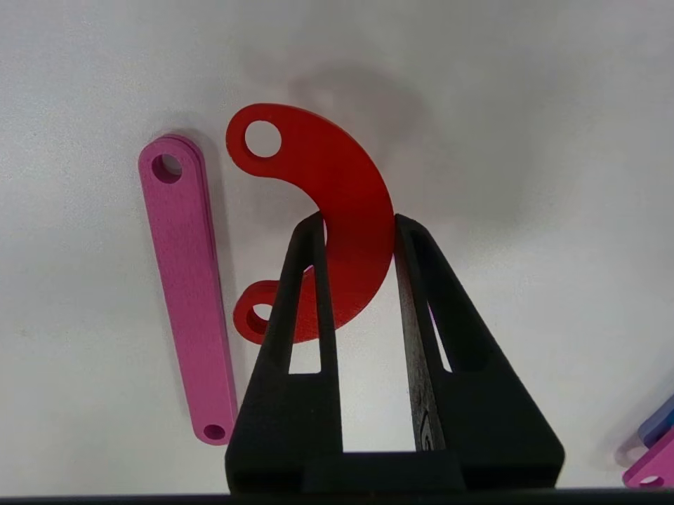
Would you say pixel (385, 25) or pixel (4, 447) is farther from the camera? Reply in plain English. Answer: It would be pixel (4, 447).
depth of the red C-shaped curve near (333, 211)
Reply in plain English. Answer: Roughly 0.122 m from the viewpoint.
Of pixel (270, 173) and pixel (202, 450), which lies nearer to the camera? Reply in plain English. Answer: Pixel (270, 173) is closer.
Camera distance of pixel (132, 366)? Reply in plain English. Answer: The depth is 0.179 m.
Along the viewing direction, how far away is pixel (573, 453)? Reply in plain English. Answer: It's roughly 0.198 m from the lens.
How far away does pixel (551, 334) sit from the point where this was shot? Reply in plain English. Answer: Around 0.167 m.
